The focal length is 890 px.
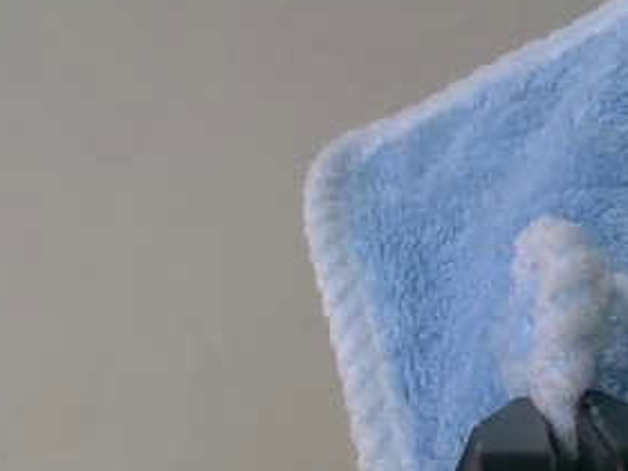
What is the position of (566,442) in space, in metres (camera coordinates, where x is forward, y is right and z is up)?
(0.082, 0.024, -0.020)

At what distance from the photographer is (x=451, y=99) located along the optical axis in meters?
0.156

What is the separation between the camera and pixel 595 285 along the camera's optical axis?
3.85 inches

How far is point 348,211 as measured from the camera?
0.488ft

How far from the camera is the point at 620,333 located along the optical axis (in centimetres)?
10.3

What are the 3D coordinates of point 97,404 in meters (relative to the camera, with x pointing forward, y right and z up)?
(0.164, -0.038, -0.031)

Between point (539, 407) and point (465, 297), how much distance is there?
41mm

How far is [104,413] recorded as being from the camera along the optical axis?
162mm

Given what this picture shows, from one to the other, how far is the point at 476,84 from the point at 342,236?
0.037 metres

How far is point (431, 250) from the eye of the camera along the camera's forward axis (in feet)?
0.445

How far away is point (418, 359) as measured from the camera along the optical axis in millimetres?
122

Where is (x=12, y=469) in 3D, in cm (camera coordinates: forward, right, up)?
(16.1, -5.2, -4.1)

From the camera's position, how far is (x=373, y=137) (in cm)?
15.8

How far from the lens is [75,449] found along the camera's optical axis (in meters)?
0.159

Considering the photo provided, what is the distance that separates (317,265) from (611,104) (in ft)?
0.173
